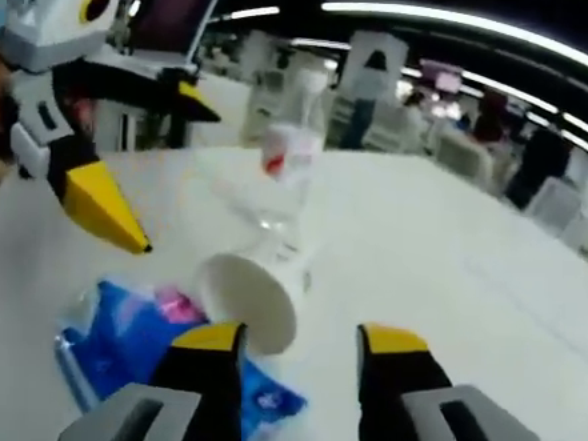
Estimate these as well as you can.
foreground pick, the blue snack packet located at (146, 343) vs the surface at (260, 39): the blue snack packet located at (146, 343)
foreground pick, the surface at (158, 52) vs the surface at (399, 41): the surface at (158, 52)
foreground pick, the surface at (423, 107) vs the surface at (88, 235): the surface at (88, 235)
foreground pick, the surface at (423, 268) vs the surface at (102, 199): the surface at (102, 199)
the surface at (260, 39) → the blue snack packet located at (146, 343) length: 582.0 centimetres
